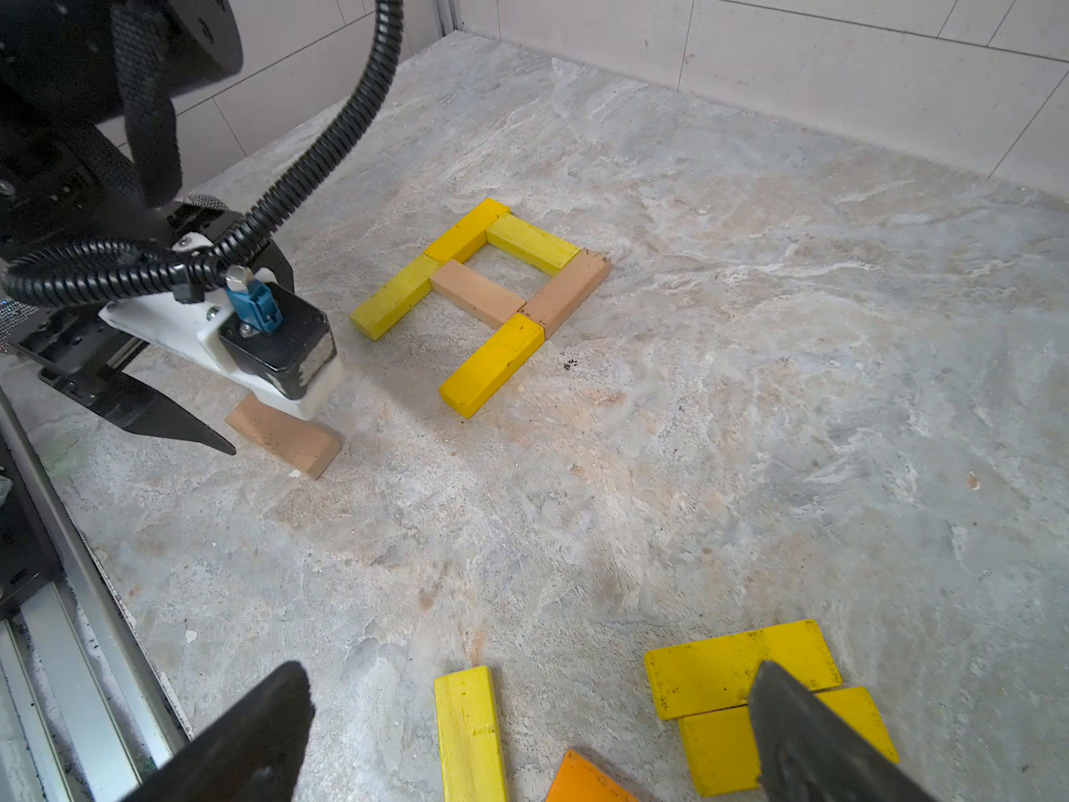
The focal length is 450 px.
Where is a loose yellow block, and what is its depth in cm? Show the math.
Location: (470, 730)
Opposite edges: (438, 740), (499, 733)
Size in pixels = sqrt((499 - 438)^2 + (740 - 733)^2) = 61 px
True size ≈ 3.2 cm
Depth = focal length * true size / size in pixels = 450 * 3.2 / 61 = 23.6 cm
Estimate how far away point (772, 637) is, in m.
0.234
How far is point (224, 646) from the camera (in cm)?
27.4
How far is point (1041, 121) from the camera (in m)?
0.376
